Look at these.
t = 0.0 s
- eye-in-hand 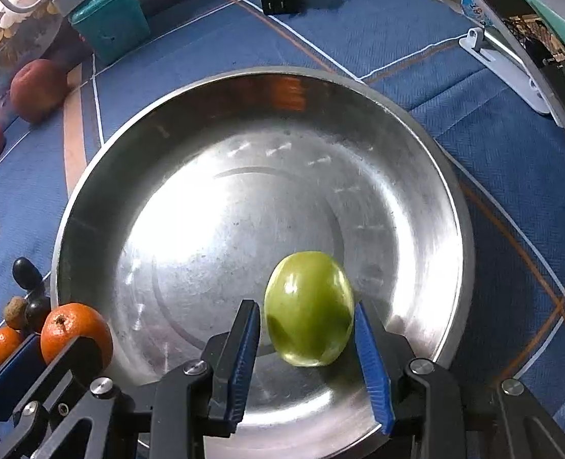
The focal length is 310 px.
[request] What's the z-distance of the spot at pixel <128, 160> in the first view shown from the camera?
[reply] 7.5 inches
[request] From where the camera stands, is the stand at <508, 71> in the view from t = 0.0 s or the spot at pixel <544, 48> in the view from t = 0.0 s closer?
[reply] the spot at pixel <544, 48> in the view from t = 0.0 s
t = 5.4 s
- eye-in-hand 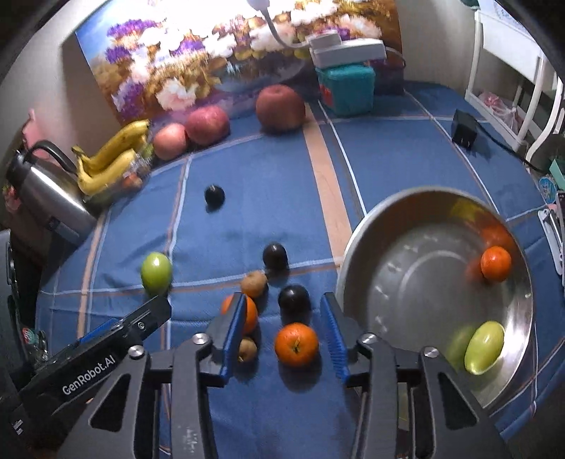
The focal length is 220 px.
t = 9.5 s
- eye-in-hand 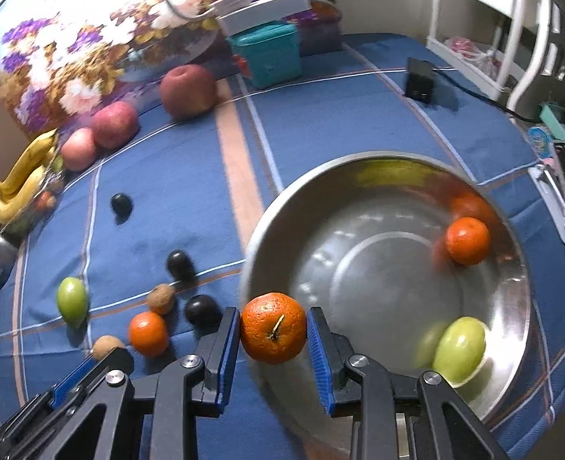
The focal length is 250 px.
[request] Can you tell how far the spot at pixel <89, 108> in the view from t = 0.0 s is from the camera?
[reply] 10.3 inches
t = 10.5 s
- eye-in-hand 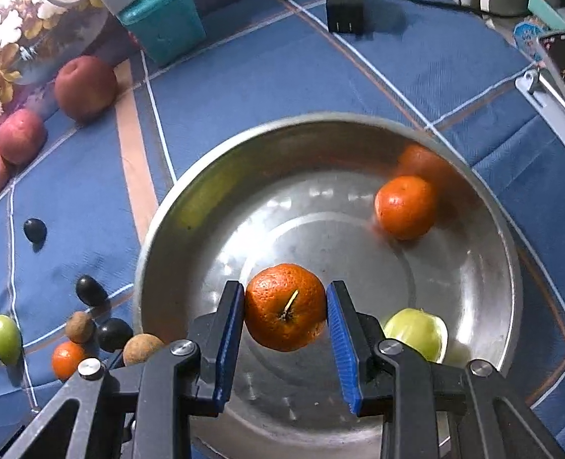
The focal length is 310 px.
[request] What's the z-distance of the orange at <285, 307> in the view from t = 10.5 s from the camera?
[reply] 4.5 inches
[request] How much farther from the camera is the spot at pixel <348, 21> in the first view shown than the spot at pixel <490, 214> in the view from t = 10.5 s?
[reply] 3.9 inches
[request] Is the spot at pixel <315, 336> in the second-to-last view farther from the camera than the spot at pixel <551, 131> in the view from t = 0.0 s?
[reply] no
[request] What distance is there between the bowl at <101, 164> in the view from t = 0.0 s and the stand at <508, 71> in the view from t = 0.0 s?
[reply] 13.2 inches
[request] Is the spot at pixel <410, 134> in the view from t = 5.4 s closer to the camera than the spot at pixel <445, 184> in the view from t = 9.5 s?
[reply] no
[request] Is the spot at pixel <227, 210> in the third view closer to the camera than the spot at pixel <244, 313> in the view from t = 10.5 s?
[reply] no
